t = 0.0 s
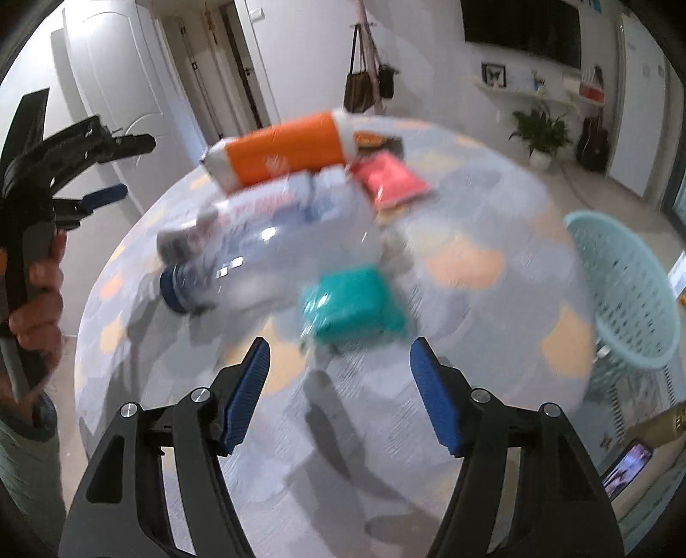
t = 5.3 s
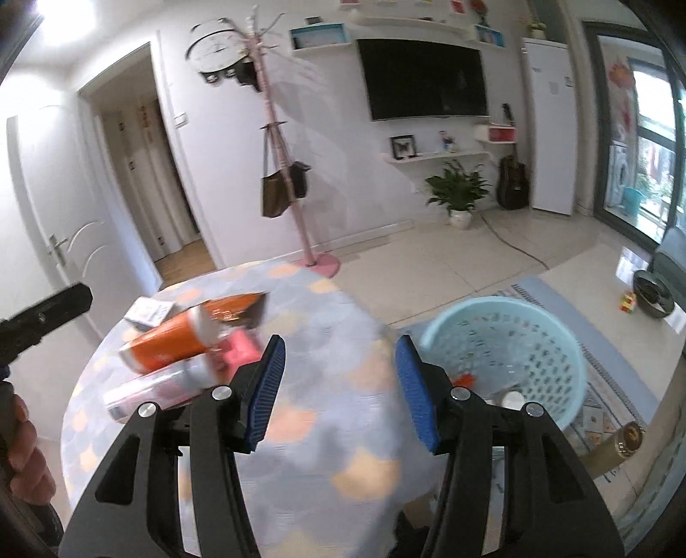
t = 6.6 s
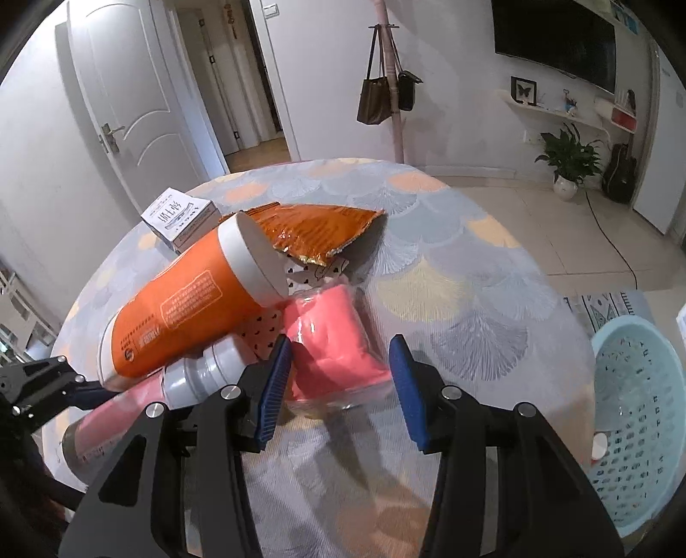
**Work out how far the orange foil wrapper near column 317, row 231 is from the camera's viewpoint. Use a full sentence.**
Measured from the camera, the orange foil wrapper near column 317, row 231 is 0.172 m away.

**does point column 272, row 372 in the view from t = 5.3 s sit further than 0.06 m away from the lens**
yes

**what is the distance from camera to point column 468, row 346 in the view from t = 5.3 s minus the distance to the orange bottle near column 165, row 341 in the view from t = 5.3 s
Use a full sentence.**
The camera's distance to point column 468, row 346 in the view from t = 5.3 s is greater than its distance to the orange bottle near column 165, row 341 in the view from t = 5.3 s by 0.204 m.

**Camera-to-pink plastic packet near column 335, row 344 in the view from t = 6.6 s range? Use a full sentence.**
The camera depth at the pink plastic packet near column 335, row 344 in the view from t = 6.6 s is 0.108 m.

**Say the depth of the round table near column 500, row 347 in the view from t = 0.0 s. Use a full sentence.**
The round table near column 500, row 347 in the view from t = 0.0 s is at a depth of 0.126 m.

